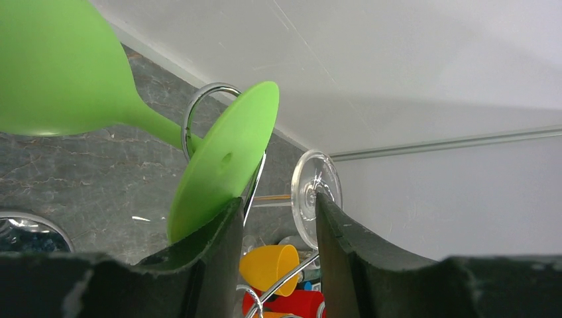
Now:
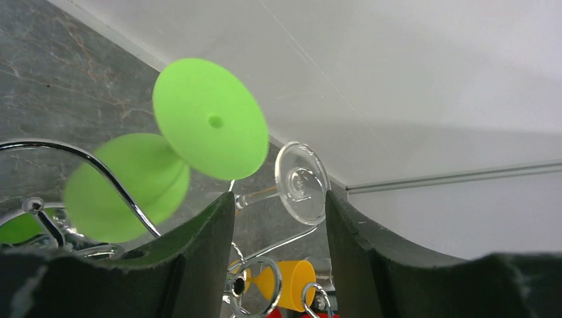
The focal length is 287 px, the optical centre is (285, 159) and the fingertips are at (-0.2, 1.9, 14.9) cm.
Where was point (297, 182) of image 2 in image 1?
[310, 197]
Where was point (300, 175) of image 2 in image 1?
[314, 189]
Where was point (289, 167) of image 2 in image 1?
[305, 176]
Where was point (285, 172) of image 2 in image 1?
[301, 184]
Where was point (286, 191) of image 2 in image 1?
[300, 206]
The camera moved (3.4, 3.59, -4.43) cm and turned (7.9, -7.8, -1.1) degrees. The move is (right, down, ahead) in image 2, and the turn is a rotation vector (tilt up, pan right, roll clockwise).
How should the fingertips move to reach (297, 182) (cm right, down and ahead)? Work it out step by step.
Same point in image 1: (310, 197)
Lens distortion: small
With the camera's turn undone = (310, 197) rotated by (-7.9, 7.8, 1.1) degrees = (350, 241)
Disparity in y = 241 - 182 = 59 px
Pixels from centre = 241 - 159 = 82 px
Depth = (focal length · move down - pixels from centre · move ahead) / disparity = (287 · 3.59 - 82 · (-4.43)) / 59 = (1030.33 - (-363.26)) / 59 = 1393.59 / 59 = 23.6 cm
Right of the camera = (x - centre x) · depth / focal length = (297 - 285) · 23.6 / 287 = 1.0 cm
Down from the camera = (y - centre y) · depth / focal length = (182 - 159) · 23.6 / 287 = 1.9 cm
From the fingertips = (right, down, depth) - fingertips = (1.0, 1.9, 23.6) - (-0.2, 1.9, 14.9) = (1.2, 0.0, 8.7) cm
Between the fingers? no
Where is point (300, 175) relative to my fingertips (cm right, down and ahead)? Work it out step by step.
Same point in image 1: (314, 189)
Lens distortion: small
With the camera's turn undone = (314, 189) rotated by (-7.9, 7.8, 1.1) degrees = (355, 232)
Disparity in y = 232 - 175 = 57 px
Pixels from centre = 232 - 159 = 73 px
Depth = (focal length · move down - pixels from centre · move ahead) / disparity = (287 · 3.59 - 73 · (-4.43)) / 57 = (1030.33 - (-323.39)) / 57 = 1353.72 / 57 = 23.7 cm
Right of the camera = (x - centre x) · depth / focal length = (300 - 285) · 23.7 / 287 = 1.2 cm
Down from the camera = (y - centre y) · depth / focal length = (175 - 159) · 23.7 / 287 = 1.3 cm
From the fingertips = (right, down, depth) - fingertips = (1.2, 1.3, 23.7) - (-0.2, 1.9, 14.9) = (1.4, -0.6, 8.8) cm
Between the fingers? no
